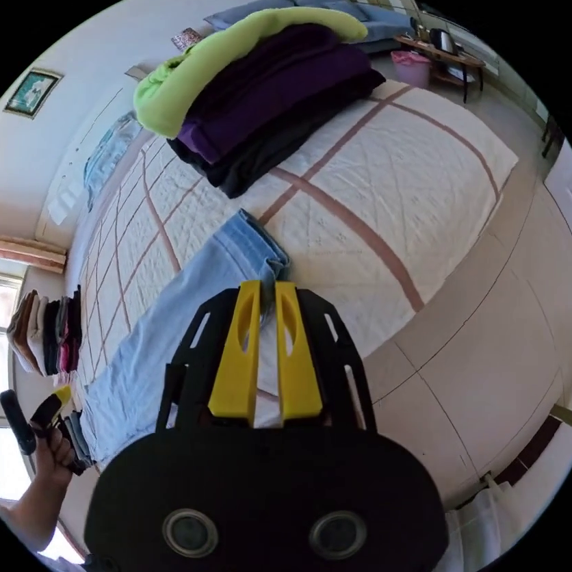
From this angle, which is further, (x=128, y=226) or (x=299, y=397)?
(x=128, y=226)

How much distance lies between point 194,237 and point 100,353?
492 millimetres

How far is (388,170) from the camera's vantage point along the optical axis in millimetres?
176

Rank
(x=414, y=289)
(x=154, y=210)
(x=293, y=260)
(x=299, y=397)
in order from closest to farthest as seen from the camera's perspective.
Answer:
(x=299, y=397)
(x=414, y=289)
(x=293, y=260)
(x=154, y=210)

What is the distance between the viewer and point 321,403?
2.33 inches

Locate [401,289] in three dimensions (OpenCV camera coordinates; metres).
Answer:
(0.103, 0.001, 0.155)

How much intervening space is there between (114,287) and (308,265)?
0.514m

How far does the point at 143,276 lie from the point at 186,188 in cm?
19.4

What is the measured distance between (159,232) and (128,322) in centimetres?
20.0

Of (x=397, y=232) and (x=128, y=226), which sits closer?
(x=397, y=232)

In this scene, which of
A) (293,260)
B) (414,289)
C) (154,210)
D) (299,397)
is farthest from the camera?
(154,210)

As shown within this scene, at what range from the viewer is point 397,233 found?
0.164 metres

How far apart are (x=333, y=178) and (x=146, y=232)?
0.396 metres

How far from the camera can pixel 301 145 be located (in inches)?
8.98

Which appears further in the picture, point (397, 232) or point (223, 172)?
point (223, 172)

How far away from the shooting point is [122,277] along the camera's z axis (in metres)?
0.367

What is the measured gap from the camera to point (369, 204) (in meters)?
0.179

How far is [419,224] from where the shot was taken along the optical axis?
0.156m

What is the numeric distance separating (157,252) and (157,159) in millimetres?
403

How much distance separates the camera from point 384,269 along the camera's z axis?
164 mm

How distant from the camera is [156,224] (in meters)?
0.344

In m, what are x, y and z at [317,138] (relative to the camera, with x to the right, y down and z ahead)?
(0.046, -0.201, 0.220)

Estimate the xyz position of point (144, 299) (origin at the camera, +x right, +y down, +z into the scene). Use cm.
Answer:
(-26.3, 1.9, 29.8)
